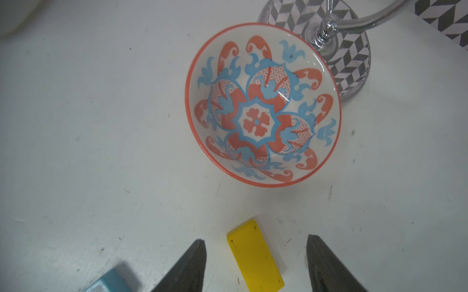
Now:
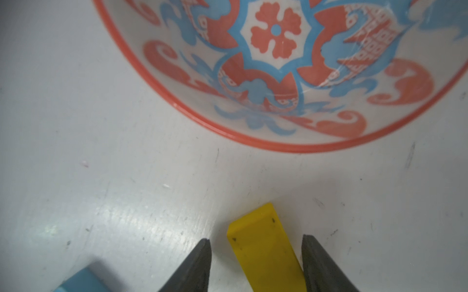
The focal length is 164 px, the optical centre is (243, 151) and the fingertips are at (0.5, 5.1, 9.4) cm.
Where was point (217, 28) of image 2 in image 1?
[226, 119]
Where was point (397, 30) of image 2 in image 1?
[310, 134]
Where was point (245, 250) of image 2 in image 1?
[239, 248]
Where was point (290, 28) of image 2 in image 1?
[264, 121]
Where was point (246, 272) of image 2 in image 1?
[238, 263]
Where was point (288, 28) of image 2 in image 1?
[263, 121]
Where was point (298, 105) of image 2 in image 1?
[267, 163]
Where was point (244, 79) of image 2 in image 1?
[239, 146]
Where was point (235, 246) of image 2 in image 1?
[232, 245]
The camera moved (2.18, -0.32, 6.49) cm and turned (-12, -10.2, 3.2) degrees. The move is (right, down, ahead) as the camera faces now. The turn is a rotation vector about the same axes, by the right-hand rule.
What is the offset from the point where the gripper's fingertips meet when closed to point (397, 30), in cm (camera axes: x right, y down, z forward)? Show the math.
In image 1: (310, 134)
Lens distortion: small, but non-square pixels can throw off triangulation
Depth ≈ 8.2 cm
Right of the camera ≈ 7.7 cm
Down from the camera ≈ -5.7 cm
Offset = (right, down, depth) − fingertips = (7.7, -5.7, 8.2) − (0.5, 5.1, 9.4) = (7.2, -10.8, -1.2) cm
Is that point where the fingertips would close? no
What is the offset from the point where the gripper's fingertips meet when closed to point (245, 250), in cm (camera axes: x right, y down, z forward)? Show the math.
In image 1: (239, 248)
Lens distortion: small
With the camera's turn undone = (239, 248) rotated by (12, 10.2, -3.2) degrees = (272, 206)
Parallax in y = 206 − 250 = -44 px
Pixels from centre = 206 − 151 = 55 px
Depth = (focal length × move down − pixels from centre × move ahead) / parallax = (164 × (-0.32) − 55 × 6.49) / (-44) = (-52.48 − 356.95) / (-44) = -409.43 / (-44) = 9.3 cm
Right of the camera ≈ 0.1 cm
Down from the camera ≈ 5.2 cm
Offset = (right, down, depth) − fingertips = (0.1, 5.2, 9.3) − (0.5, 5.1, 9.4) = (-0.4, 0.1, -0.1) cm
Is that point where the fingertips would close? yes
